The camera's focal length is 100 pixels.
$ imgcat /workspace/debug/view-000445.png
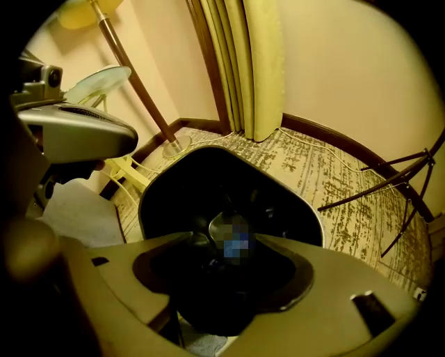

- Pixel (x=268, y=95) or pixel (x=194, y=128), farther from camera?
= pixel (x=194, y=128)
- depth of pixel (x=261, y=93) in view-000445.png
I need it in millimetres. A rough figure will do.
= 386
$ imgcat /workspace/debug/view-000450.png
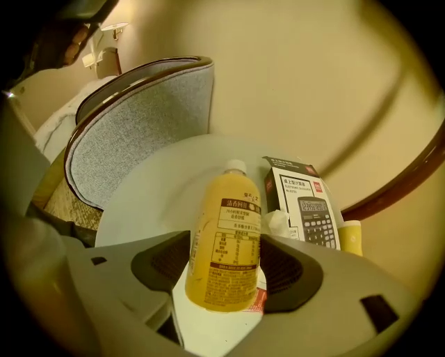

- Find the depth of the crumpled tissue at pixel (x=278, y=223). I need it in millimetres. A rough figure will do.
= 112
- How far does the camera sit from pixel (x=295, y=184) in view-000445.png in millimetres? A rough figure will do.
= 433
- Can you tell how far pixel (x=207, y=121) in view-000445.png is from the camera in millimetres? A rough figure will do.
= 756
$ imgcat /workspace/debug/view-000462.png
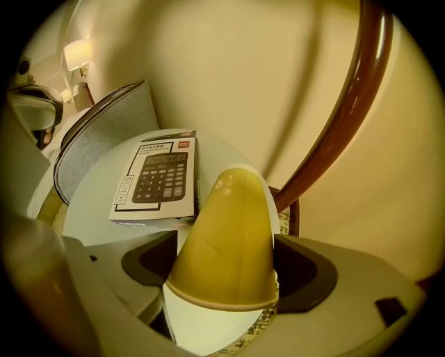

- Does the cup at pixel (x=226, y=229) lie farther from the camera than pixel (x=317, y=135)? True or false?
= false
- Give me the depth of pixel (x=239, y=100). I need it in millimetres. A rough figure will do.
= 390
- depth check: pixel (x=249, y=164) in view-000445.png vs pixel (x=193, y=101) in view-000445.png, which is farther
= pixel (x=193, y=101) in view-000445.png
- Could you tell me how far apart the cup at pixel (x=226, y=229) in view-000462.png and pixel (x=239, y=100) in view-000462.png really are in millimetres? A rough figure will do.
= 502
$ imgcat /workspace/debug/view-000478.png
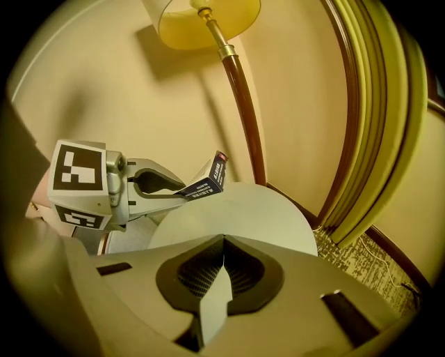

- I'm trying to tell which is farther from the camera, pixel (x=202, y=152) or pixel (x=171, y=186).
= pixel (x=202, y=152)
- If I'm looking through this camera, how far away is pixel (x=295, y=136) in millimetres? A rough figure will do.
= 523
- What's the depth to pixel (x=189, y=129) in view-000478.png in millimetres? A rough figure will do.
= 567
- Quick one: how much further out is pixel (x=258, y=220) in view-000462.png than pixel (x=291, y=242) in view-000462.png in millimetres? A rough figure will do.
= 31
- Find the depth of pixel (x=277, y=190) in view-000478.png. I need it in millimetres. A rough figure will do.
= 937
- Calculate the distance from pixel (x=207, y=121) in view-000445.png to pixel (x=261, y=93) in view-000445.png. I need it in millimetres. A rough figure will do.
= 482
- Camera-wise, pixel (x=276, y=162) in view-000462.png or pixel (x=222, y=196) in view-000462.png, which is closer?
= pixel (x=222, y=196) in view-000462.png
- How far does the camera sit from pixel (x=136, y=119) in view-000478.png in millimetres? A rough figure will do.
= 422
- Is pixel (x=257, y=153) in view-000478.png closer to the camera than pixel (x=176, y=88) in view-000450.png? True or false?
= false
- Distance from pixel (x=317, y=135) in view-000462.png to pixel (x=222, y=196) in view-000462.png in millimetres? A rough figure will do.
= 549
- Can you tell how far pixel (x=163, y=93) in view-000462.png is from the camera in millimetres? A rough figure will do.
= 443
